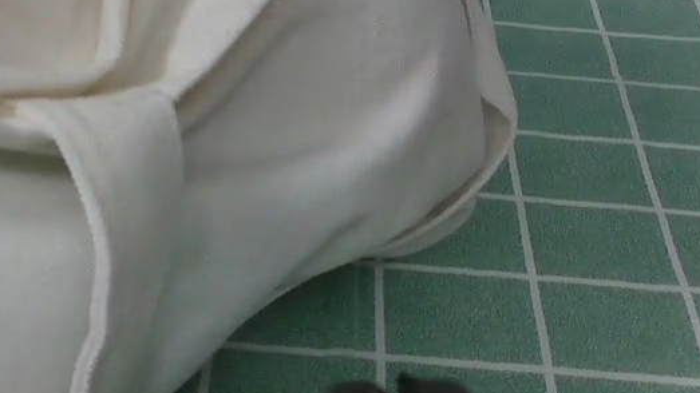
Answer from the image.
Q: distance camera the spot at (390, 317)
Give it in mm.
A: 370mm.
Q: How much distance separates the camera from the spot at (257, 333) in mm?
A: 356mm.
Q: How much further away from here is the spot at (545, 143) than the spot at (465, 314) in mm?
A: 79mm.
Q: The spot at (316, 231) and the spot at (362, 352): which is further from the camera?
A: The spot at (362, 352).
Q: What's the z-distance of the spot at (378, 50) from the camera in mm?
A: 288mm.
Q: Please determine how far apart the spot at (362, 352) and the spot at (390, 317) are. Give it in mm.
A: 18mm.
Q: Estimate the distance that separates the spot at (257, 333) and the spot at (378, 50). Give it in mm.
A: 107mm.
